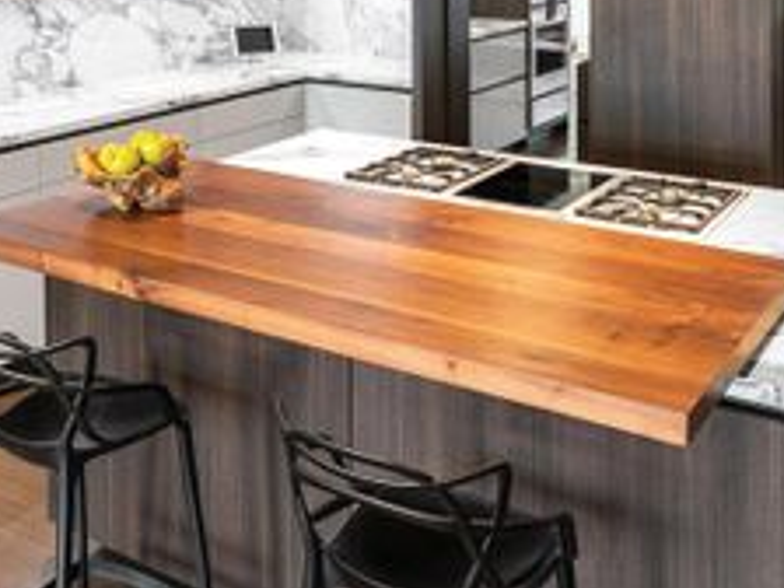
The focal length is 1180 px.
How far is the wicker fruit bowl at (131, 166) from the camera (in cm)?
276.8
